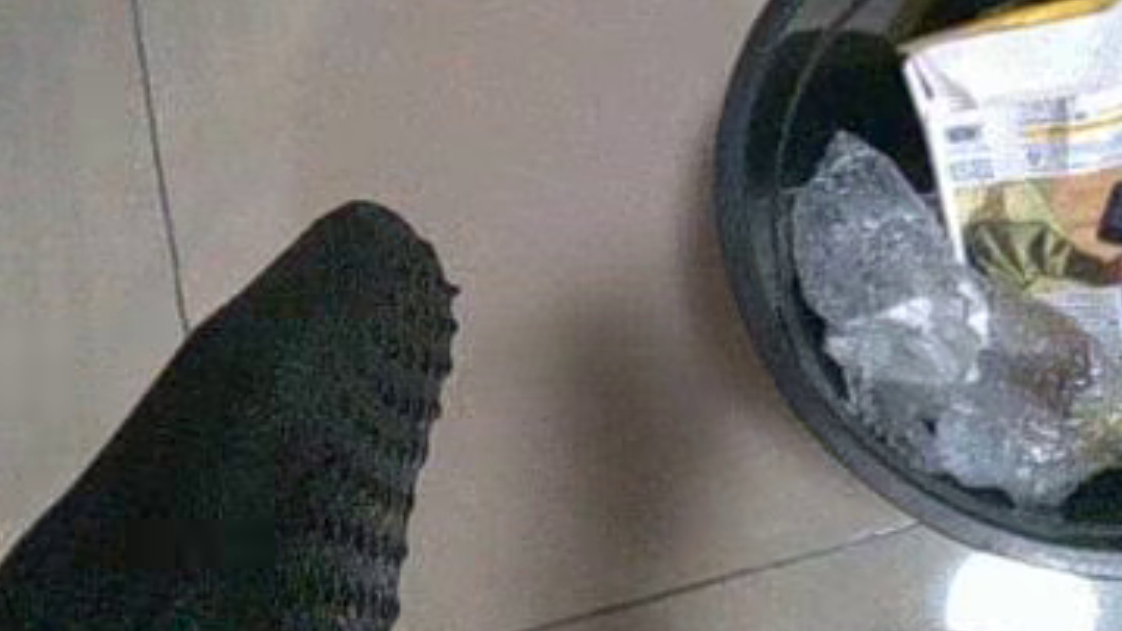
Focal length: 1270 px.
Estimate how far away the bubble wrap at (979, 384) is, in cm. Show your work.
Physical span ≈ 16.1 cm
Edge pixels: (791, 219), (1084, 477)
Span in the image = √((1084 - 791)² + (477 - 219)²) = 390 px
Distance from the camera = focal length · physical span / span in the image = 1270 · 16.1 / 390 = 52.4 cm
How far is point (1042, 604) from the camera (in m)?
0.612
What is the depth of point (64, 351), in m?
0.724
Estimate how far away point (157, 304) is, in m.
0.724
